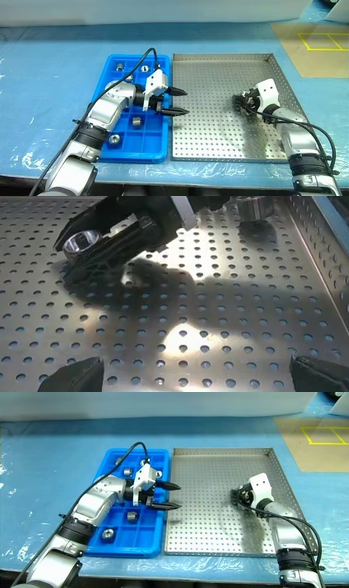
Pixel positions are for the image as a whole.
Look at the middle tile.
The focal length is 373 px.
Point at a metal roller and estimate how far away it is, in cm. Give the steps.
Position in the image: (78, 241)
Edge pixels: (65, 255), (94, 230)
Apparent size = √((94 − 65)² + (255 − 230)²) = 38 px
Physical size ≈ 3.2 cm
Distance = focal length × physical size ÷ apparent size = 373 × 3.2 ÷ 38 = 31.4 cm
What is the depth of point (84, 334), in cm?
26.5
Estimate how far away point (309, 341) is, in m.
0.258
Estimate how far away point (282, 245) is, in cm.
35.6
